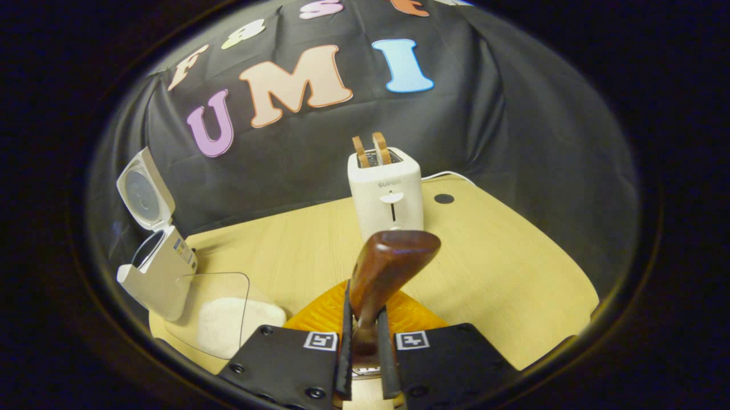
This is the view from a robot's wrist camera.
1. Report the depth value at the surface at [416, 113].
505 millimetres from the camera.
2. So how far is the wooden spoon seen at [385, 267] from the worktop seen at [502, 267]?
It's about 301 millimetres.
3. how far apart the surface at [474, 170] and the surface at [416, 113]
Best guess: 316 millimetres.
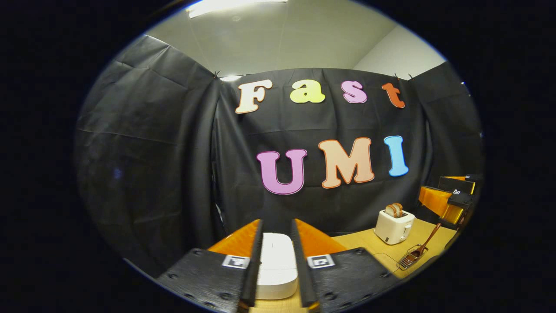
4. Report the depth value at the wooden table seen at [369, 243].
427 millimetres from the camera.
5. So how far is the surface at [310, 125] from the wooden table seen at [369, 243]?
It's about 811 millimetres.
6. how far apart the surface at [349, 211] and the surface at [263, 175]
Best guess: 564 millimetres.
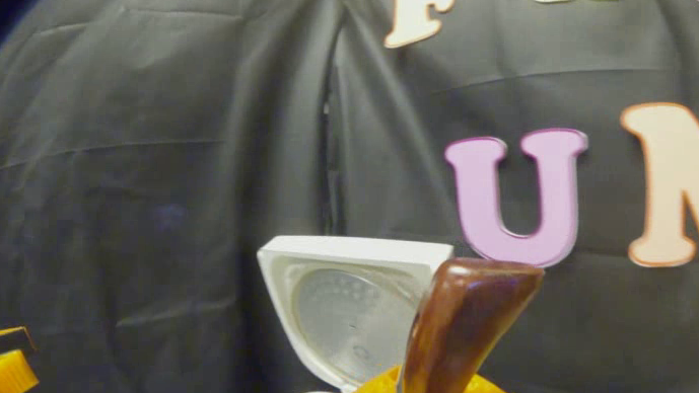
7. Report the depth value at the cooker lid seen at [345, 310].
329 millimetres from the camera.
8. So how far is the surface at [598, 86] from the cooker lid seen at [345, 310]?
It's about 587 millimetres.
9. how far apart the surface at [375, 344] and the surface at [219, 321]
Best guess: 654 millimetres.
